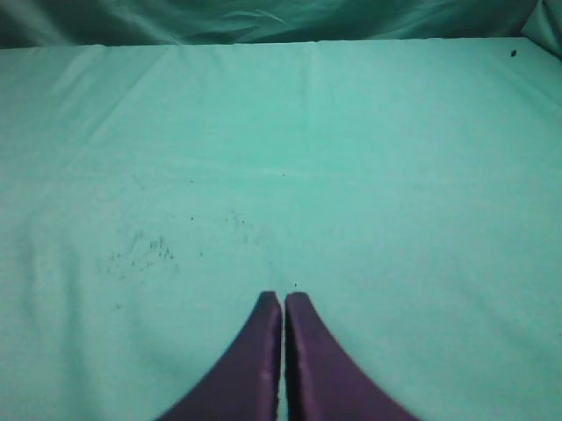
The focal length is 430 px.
Find the distance between pixel (339, 32) and the camera. (in centimetres) No need to be exact.
That's 64cm.

Give me the range from the camera to pixel (396, 211). (in centimetres) No need to be exact.
It's about 34cm away.

Seen from the camera, which is farther off, pixel (114, 179) or pixel (423, 404)?
It's pixel (114, 179).

quick check: pixel (39, 128) or pixel (61, 41) closer to cam?
Pixel (39, 128) is closer to the camera.

How far is pixel (283, 196) from me, looking through this camera? (in centimetres) No need to be exact.
Maybe 37cm.

From pixel (396, 211), how far is pixel (423, 404)? (in centimetres) No need to be exact.
Best guess: 15cm.

